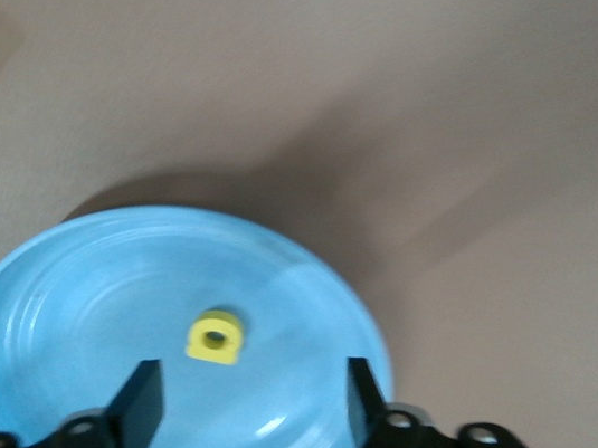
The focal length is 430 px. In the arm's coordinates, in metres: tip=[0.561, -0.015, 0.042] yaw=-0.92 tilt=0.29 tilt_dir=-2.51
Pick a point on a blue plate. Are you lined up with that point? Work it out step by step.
Blue plate: pixel (104, 293)
Spot straight below the gripper: (261, 308)
Offset right in the image ≈ -0.074 m
Offset up in the image ≈ 0.011 m
Image right, in the arm's axes = (cos(yaw), sin(yaw)) = (cos(-0.92), sin(-0.92)) = (0.606, -0.796)
Image up, in the arm's axes = (-sin(yaw), cos(yaw)) = (0.796, 0.606)
Move = offset right × image right + offset up × image up = -0.074 × (0.606, -0.796) + 0.011 × (0.796, 0.606) = (-0.036, 0.066) m
Target = tip + move = (0.561, -0.015) + (-0.036, 0.066) = (0.525, 0.051) m
Length of the move = √((-0.036)² + 0.066²) = 0.075 m
Lined up (within 0.02 m)? 0.075 ≥ 0.02, so no
